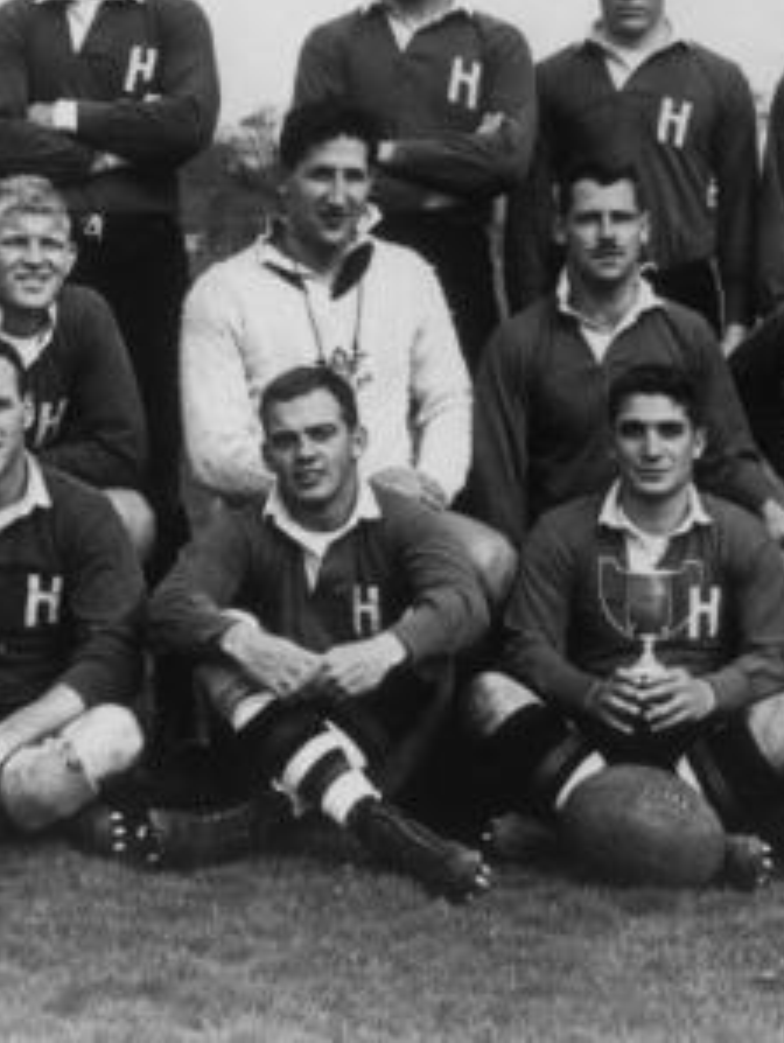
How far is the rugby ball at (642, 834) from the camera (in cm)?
433.6
